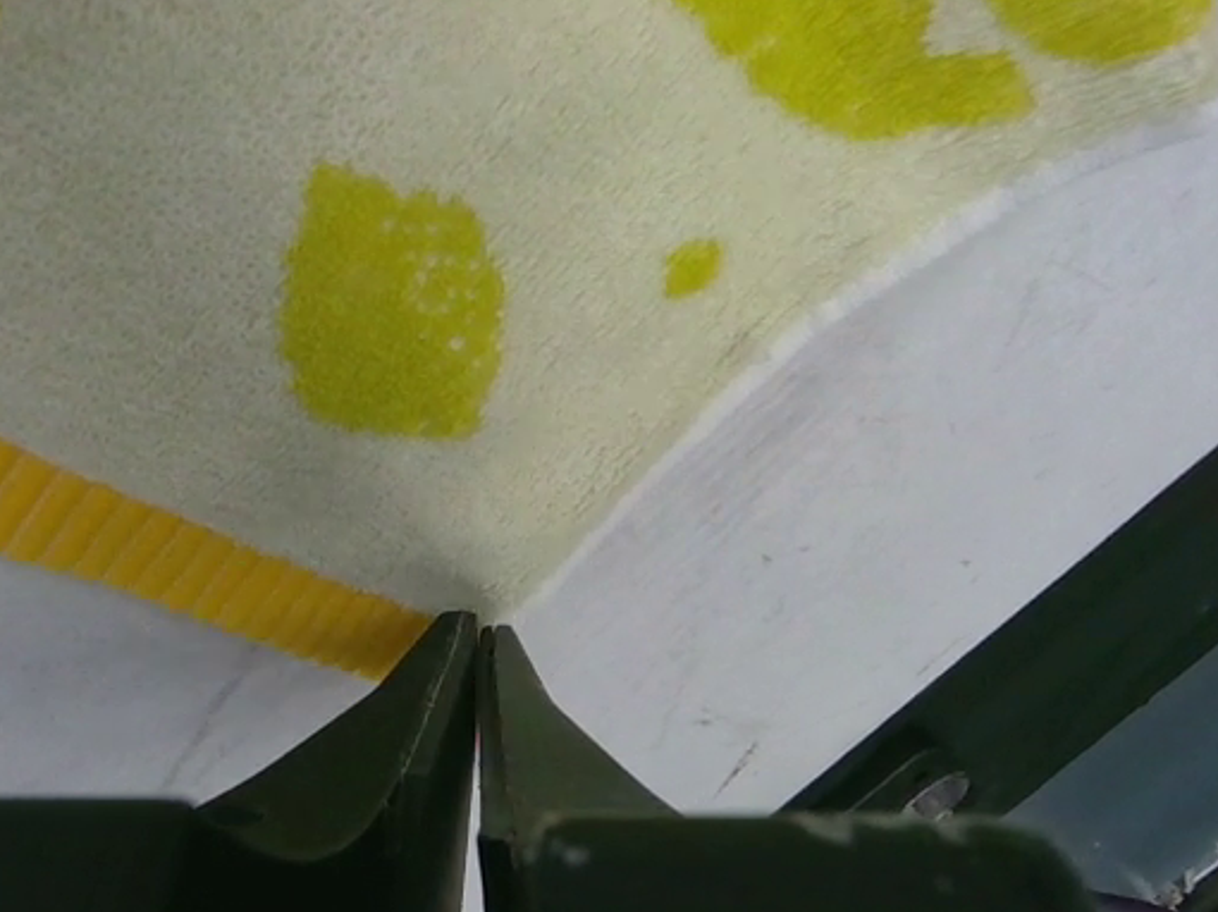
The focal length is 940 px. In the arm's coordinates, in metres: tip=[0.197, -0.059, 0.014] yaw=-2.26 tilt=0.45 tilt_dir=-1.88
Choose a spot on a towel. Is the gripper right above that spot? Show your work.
Towel: at (469, 144)
Spot straight below the gripper: (461, 612)
Error right in the picture ≈ 0.004 m
Error up in the picture ≈ 0.074 m
Picture right, in the arm's axes = (cos(yaw), sin(yaw)) = (cos(-2.26), sin(-2.26)) = (-0.636, -0.772)
Picture up, in the arm's axes = (-sin(yaw), cos(yaw)) = (0.772, -0.636)
Move = error right · picture right + error up · picture up = 0.004 · (-0.636, -0.772) + 0.074 · (0.772, -0.636) = (0.055, -0.050) m
Goal = tip + move = (0.197, -0.059) + (0.055, -0.050) = (0.252, -0.109) m
Length of the move = √(0.055² + (-0.050)²) = 0.074 m
Lined up (within 0.02 m)? 0.074 ≥ 0.02, so no
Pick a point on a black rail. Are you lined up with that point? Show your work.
Black rail: at (1087, 643)
Spot straight below the gripper: (461, 612)
Error right in the picture ≈ 0.198 m
Error up in the picture ≈ -0.097 m
Picture right, in the arm's axes = (cos(yaw), sin(yaw)) = (cos(-2.26), sin(-2.26)) = (-0.636, -0.772)
Picture up, in the arm's axes = (-sin(yaw), cos(yaw)) = (0.772, -0.636)
Move = error right · picture right + error up · picture up = 0.198 · (-0.636, -0.772) + (-0.097) · (0.772, -0.636) = (-0.201, -0.091) m
Goal = tip + move = (0.197, -0.059) + (-0.201, -0.091) = (-0.004, -0.150) m
Length of the move = √((-0.201)² + (-0.091)²) = 0.221 m
Lined up (within 0.02 m)? 0.221 ≥ 0.02, so no
